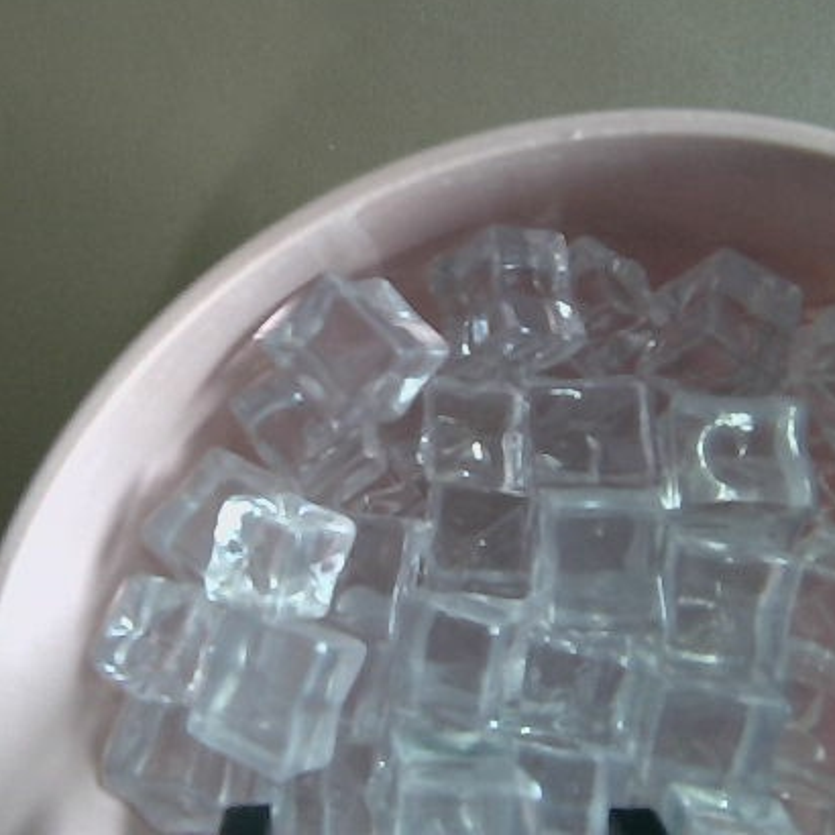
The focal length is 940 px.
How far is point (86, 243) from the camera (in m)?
0.224
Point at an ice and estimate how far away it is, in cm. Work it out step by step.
Pixel: (277, 677)
Opposite edges: (248, 764), (297, 621)
Span in the image = √((297 − 248)² + (764 − 621)²) = 151 px
Real span ≈ 2.7 cm
Distance = focal length × real span / span in the image = 940 × 2.7 / 151 = 16.8 cm
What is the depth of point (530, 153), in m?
0.132
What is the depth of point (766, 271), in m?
0.180
